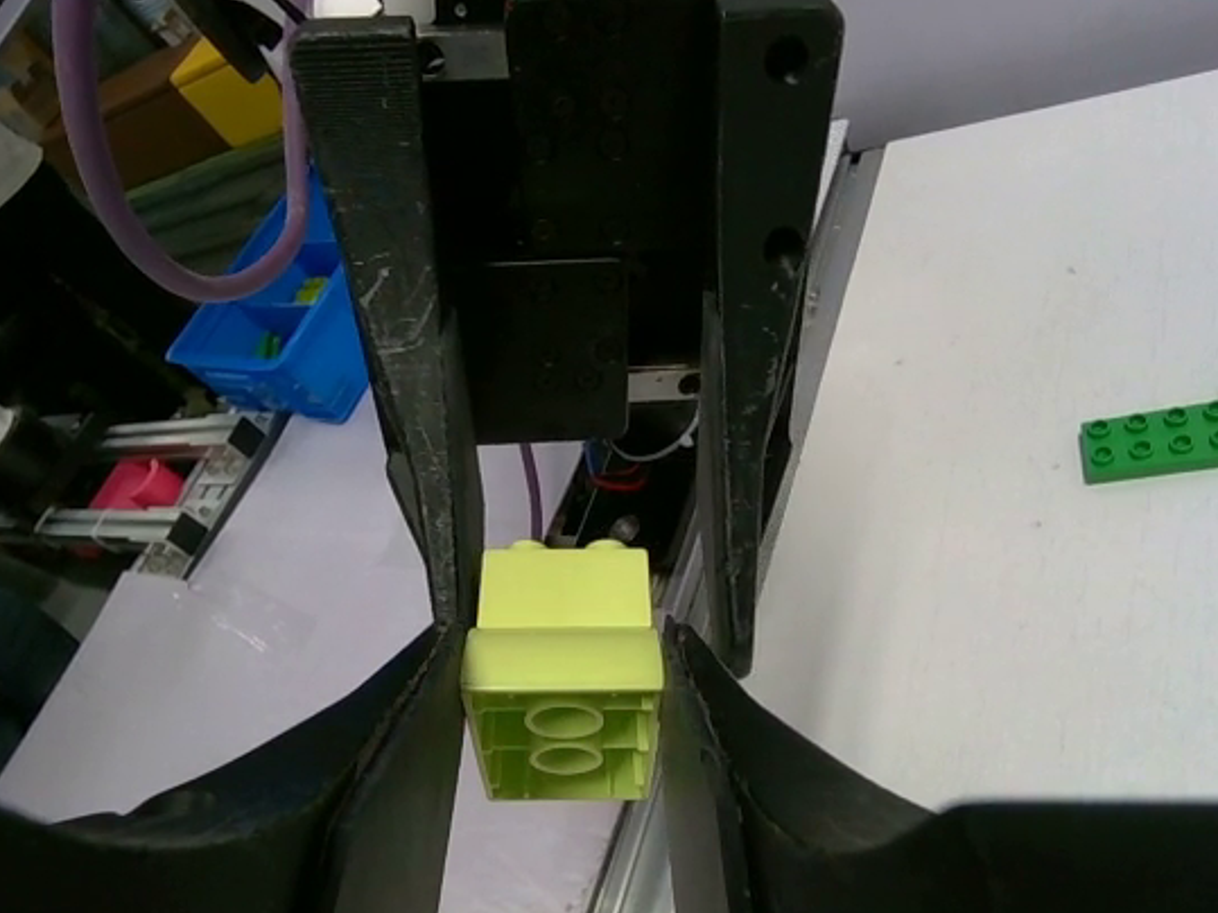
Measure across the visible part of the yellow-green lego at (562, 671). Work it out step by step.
Physical size ≈ 4.7 cm
Edge pixels: (562, 550), (562, 798)
Size in pixels = 798 - 550 = 248 px
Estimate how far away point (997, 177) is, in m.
0.57
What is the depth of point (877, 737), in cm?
41.2
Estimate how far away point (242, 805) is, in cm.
7.2
